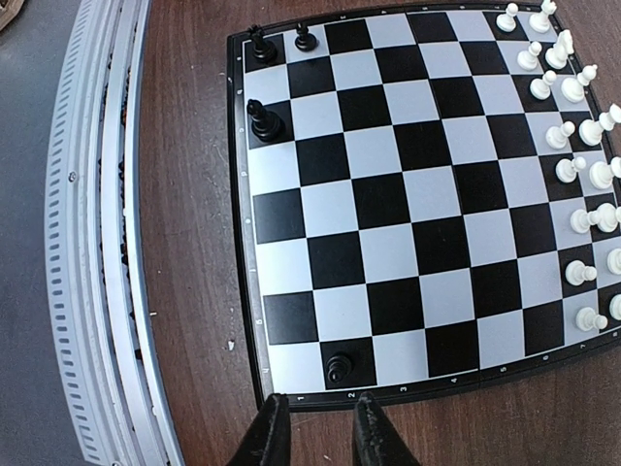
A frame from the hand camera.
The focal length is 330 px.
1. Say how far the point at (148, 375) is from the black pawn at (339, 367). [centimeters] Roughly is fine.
About 16 centimeters, straight-line.
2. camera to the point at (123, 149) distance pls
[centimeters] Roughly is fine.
Depth: 25 centimeters.
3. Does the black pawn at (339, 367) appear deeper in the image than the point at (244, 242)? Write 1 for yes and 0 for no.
0
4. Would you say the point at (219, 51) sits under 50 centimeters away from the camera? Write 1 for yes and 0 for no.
1
